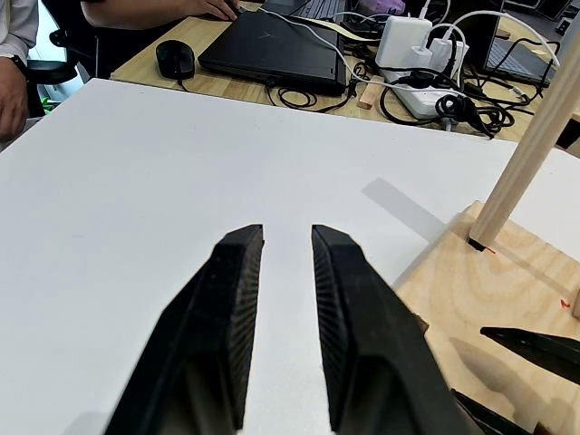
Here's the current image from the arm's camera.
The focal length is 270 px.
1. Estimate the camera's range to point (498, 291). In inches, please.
Somewhere near 8.8 in.
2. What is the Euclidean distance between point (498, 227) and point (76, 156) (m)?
0.454 m or so.
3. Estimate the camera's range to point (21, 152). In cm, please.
Approximately 32.7 cm.
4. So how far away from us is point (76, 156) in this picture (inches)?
Roughly 13.0 in from the viewpoint.
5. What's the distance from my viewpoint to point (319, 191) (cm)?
Looks like 32.5 cm.
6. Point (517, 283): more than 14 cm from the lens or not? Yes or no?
Yes
